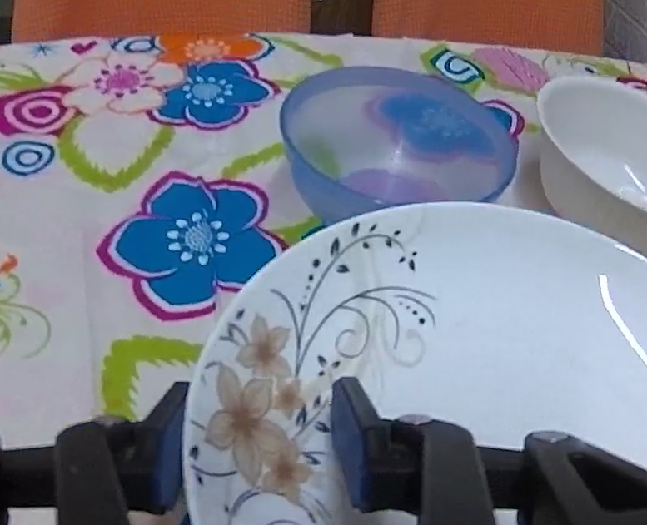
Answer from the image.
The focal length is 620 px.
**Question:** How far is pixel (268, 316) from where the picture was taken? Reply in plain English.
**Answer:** The distance from the camera to pixel (268, 316) is 16.2 cm.

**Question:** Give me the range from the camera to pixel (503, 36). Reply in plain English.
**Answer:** The depth of pixel (503, 36) is 84.3 cm.

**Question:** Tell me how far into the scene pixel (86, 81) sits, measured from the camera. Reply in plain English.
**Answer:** In this image, the depth of pixel (86, 81) is roughly 32.5 cm.

